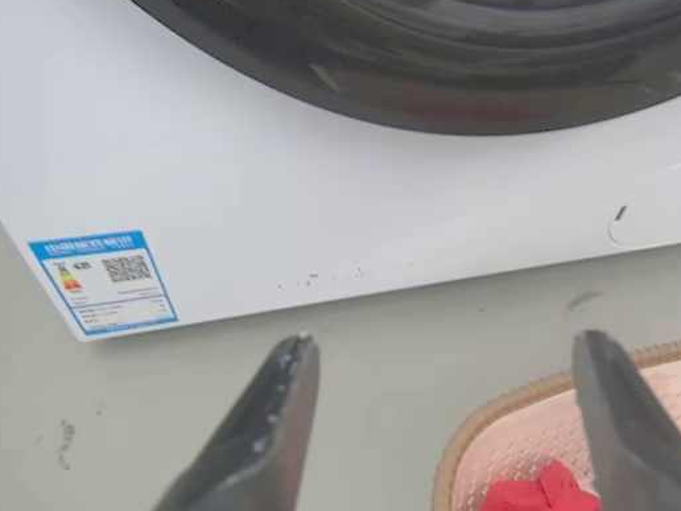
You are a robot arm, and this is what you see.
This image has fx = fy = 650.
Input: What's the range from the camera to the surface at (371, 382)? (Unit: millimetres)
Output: 558
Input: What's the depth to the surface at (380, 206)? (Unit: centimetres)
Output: 49.4
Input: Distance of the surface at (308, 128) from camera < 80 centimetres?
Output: yes
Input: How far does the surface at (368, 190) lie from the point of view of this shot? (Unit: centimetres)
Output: 47.8
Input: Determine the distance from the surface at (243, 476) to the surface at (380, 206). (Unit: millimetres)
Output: 421
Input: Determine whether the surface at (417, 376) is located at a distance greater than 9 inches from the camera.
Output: yes
